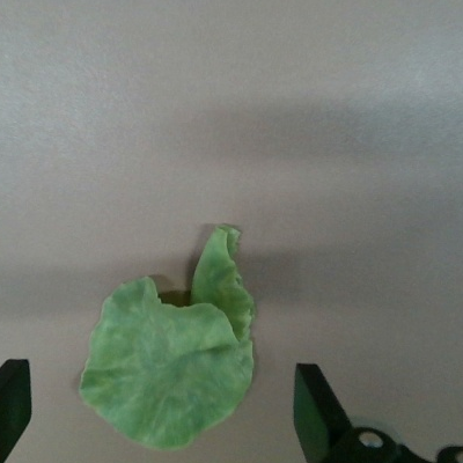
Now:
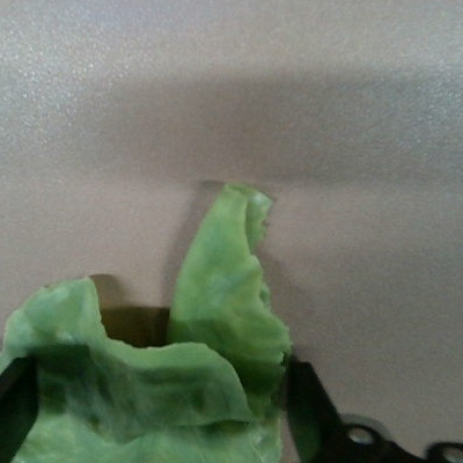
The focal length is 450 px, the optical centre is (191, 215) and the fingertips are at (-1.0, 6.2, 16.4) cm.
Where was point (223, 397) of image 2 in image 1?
[221, 332]
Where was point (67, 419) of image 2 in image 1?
[135, 356]
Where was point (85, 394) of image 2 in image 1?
[146, 339]
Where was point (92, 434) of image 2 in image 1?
[150, 362]
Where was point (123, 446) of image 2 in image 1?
[168, 367]
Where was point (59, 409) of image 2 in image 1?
[131, 350]
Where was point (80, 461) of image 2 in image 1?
[144, 378]
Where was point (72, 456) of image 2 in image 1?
[140, 376]
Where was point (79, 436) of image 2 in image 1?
[143, 364]
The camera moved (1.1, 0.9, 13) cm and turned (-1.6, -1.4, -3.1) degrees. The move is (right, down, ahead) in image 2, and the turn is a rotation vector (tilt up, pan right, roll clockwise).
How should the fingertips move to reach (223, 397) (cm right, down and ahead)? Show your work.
In image 1: (221, 332)
Lens distortion: small
Without the rotation = (221, 332) rotated by (1.6, 1.4, 3.1) degrees = (226, 321)
Shift in y = 321 - 397 = -76 px
Pixels from centre = 321 - 215 = 106 px
Depth = (focal length * move down - pixels from centre * move ahead) / shift = (450 * 0.9 - 106 * 13) / (-76) = (405 - 1378) / (-76) = -973 / (-76) = 12.8 cm
Right of the camera = (x - centre x) * depth / focal length = (223 - 191) * 12.8 / 450 = 0.9 cm
Down from the camera = (y - centre y) * depth / focal length = (397 - 215) * 12.8 / 450 = 5.2 cm
Offset = (right, down, depth) - fingertips = (0.9, 5.2, 12.8) - (-1.0, 6.2, 16.4) = (1.9, -1.0, -3.6) cm
Would the fingertips close on that exact spot? maybe
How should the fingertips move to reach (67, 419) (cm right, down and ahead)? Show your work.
In image 1: (135, 356)
Lens distortion: small
Without the rotation = (135, 356) rotated by (1.6, 1.4, 3.1) degrees = (139, 339)
Shift in y = 339 - 419 = -80 px
Pixels from centre = 339 - 215 = 124 px
Depth = (focal length * move down - pixels from centre * move ahead) / shift = (450 * 0.9 - 124 * 13) / (-80) = (405 - 1612) / (-80) = -1207 / (-80) = 15.1 cm
Right of the camera = (x - centre x) * depth / focal length = (67 - 191) * 15.1 / 450 = -4.2 cm
Down from the camera = (y - centre y) * depth / focal length = (419 - 215) * 15.1 / 450 = 6.8 cm
Offset = (right, down, depth) - fingertips = (-4.2, 6.8, 15.1) - (-1.0, 6.2, 16.4) = (-3.2, 0.6, -1.3) cm
Would the fingertips close on that exact spot? maybe
